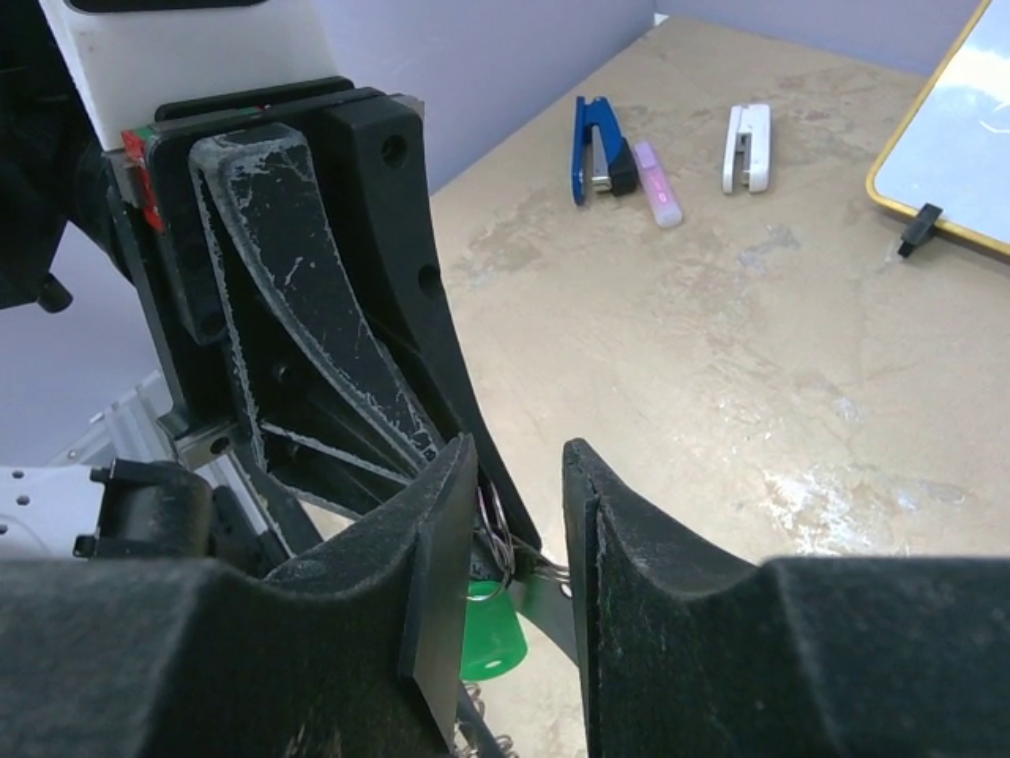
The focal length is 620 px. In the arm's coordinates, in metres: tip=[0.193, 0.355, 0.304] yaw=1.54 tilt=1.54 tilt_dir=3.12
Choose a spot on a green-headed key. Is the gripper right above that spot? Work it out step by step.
Green-headed key: at (502, 634)
Where the gripper would land: (648, 693)
Error right in the image ≈ -0.015 m
Error up in the image ≈ -0.030 m, ignoring height (the point only appears above the landing spot because of the viewpoint)
Image right, in the arm's axes = (cos(yaw), sin(yaw)) = (cos(1.54), sin(1.54)) = (0.031, 1.000)
Image up, in the arm's axes = (-sin(yaw), cos(yaw)) = (-1.000, 0.031)
Move = error right × image right + error up × image up = -0.015 × (0.031, 1.000) + (-0.030) × (-1.000, 0.031) = (0.030, -0.016) m
New position = tip + move = (0.193, 0.355) + (0.030, -0.016) = (0.223, 0.339) m
Distance to move = √(0.030² + (-0.016)²) = 0.034 m
Lined up (within 0.02 m)? 0.034 ≥ 0.02, so no
